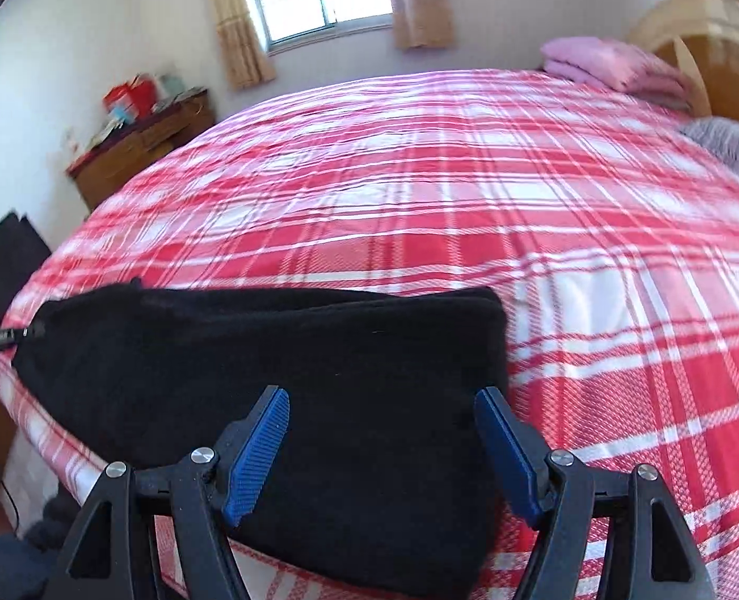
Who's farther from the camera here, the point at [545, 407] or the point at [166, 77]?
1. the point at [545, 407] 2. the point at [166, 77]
2
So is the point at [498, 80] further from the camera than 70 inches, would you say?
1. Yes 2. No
2
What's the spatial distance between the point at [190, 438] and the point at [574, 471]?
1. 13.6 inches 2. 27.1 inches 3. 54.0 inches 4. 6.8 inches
4
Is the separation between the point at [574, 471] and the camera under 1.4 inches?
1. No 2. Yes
1
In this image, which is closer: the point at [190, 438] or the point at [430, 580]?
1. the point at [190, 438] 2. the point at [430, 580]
2
